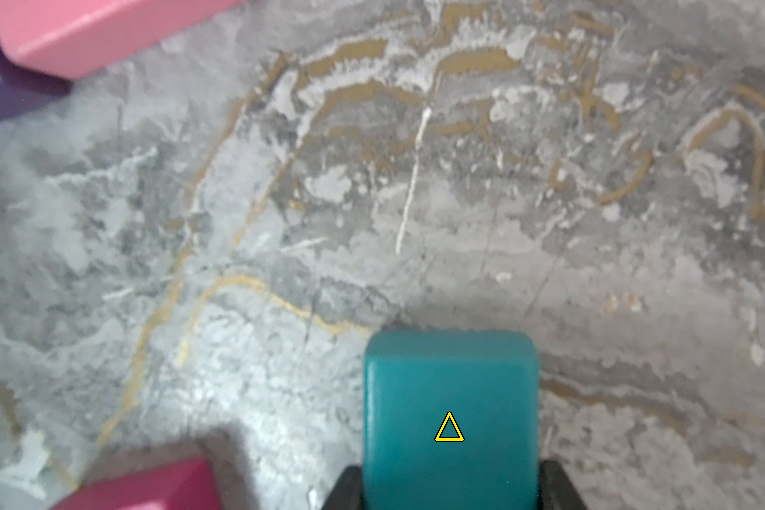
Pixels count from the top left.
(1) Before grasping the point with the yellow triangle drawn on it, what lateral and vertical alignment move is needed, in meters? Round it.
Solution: left: 0.00 / up: 0.02
